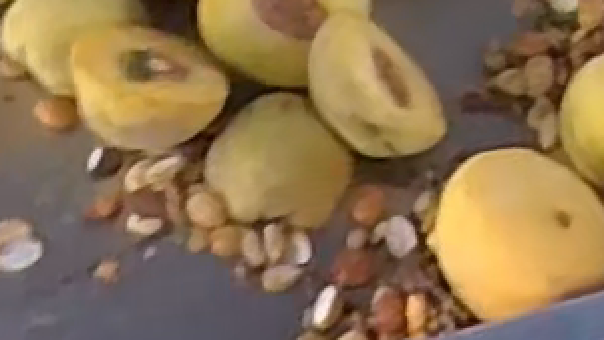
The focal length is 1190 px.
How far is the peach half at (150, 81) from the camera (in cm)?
50.8
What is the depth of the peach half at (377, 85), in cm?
50.9
